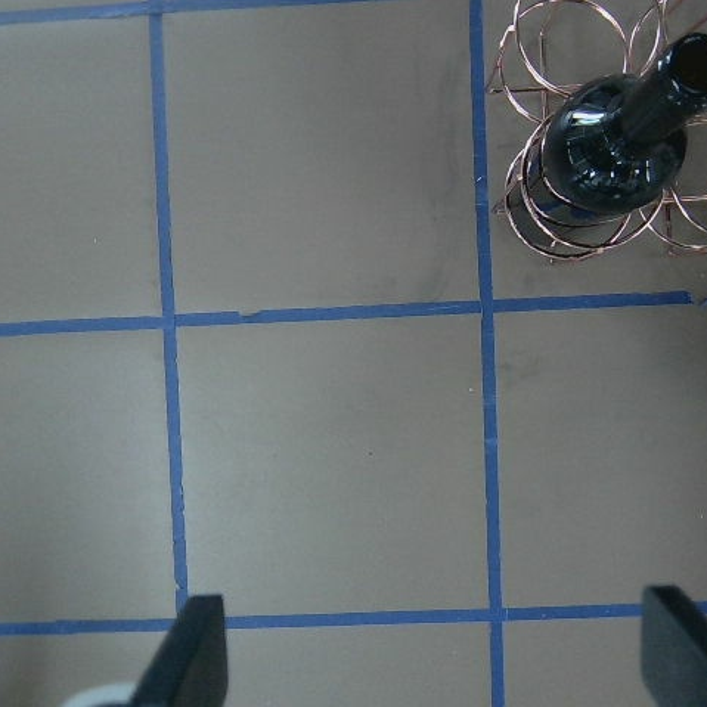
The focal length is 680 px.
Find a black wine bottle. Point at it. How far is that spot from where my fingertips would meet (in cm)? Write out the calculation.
Where the fingertips would meet: pixel (429, 604), depth ≈ 16.0 cm
Black wine bottle: pixel (616, 139), depth ≈ 33.2 cm
Forward = object depth - fingertip depth = 33.2 - 16.0 = 17.2 cm
Right of the fingertips ≈ 10.2 cm
Down from the fingertips ≈ -16.2 cm
Straight-line distance = sqrt(forward^2 + right^2 + down^2) = sqrt(17.2^2 + 10.2^2 + (-16.2)^2) = 25.7 cm
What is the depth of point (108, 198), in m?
0.525
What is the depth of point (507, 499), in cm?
52.7
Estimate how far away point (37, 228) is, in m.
0.527
